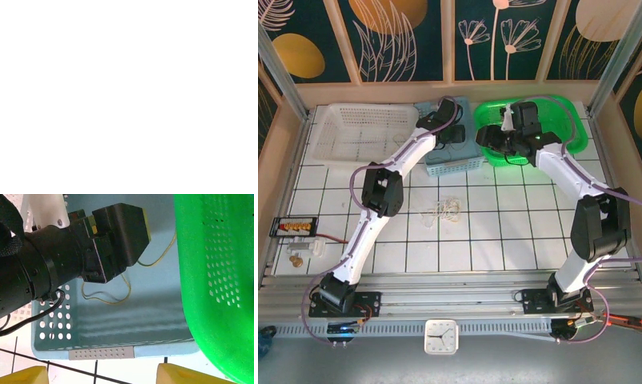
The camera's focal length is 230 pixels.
> Determine the axial distance between the fingertips and the green basket seen at <212, 296>.
8.3 centimetres
> Give the lateral move that would center the gripper on the green basket seen at <212, 296>.
right by 8.4 centimetres
